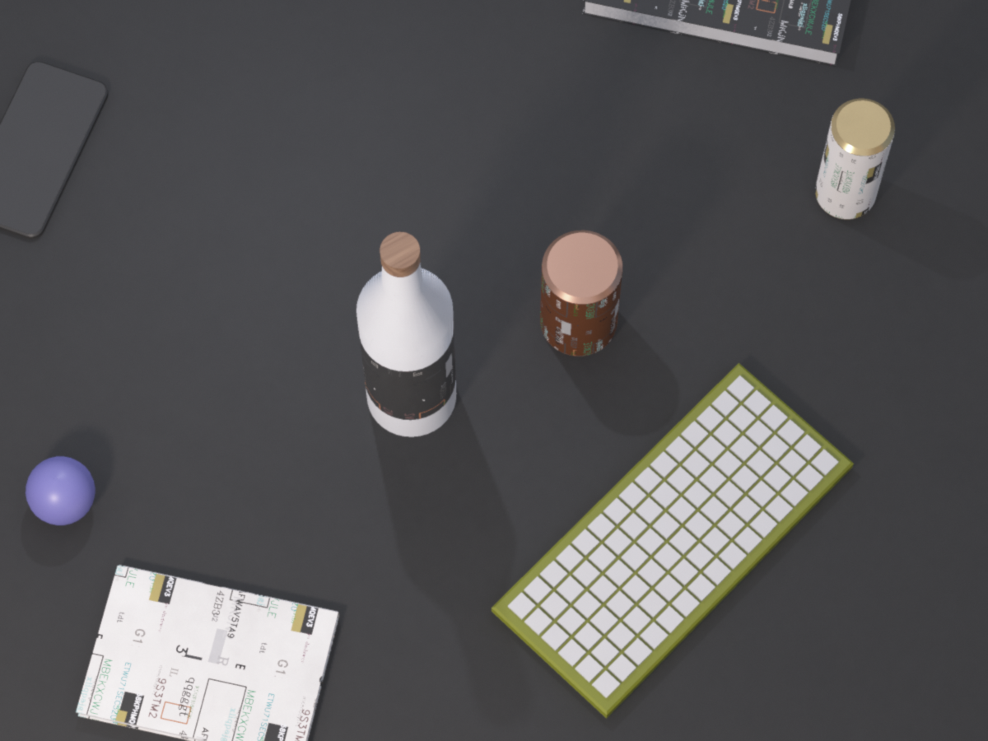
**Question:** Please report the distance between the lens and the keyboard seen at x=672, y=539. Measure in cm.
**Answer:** 234 centimeters.

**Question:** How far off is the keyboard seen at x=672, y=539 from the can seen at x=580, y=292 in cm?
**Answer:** 22 centimeters.

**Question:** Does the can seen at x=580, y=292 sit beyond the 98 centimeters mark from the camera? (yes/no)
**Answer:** Yes.

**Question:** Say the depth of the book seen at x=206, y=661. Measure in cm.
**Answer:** 230 centimeters.

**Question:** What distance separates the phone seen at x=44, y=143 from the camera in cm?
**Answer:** 248 centimeters.

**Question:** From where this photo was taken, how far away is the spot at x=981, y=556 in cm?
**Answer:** 235 centimeters.

